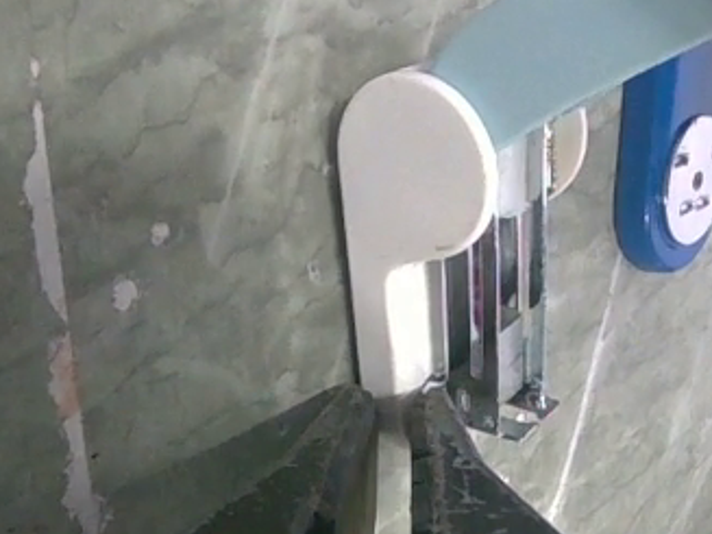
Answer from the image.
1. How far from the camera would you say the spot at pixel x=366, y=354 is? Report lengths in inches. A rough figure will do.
6 in.
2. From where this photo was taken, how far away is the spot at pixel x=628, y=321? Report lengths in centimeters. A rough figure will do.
21 cm.
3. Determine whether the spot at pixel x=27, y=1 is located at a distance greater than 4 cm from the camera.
Yep.
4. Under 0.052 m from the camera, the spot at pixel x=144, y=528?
Nope.
